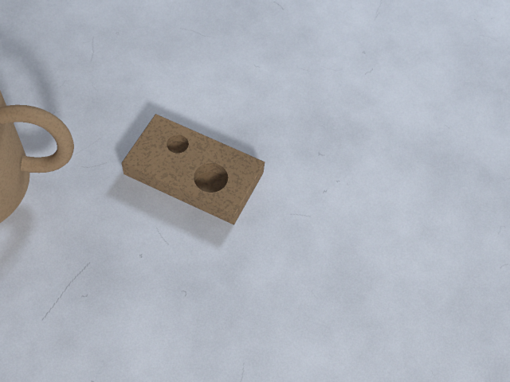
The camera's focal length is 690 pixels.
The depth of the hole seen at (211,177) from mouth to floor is 0.011 meters.
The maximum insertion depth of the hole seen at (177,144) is 0.008 meters.
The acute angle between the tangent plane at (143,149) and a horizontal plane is 0 deg.
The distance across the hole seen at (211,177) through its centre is 0.022 meters.
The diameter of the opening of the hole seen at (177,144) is 0.015 meters.
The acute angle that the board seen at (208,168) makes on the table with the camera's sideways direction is 26 deg.
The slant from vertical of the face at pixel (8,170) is 1 deg.
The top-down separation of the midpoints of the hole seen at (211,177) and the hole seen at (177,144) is 0.034 meters.
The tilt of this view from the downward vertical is 30 deg.
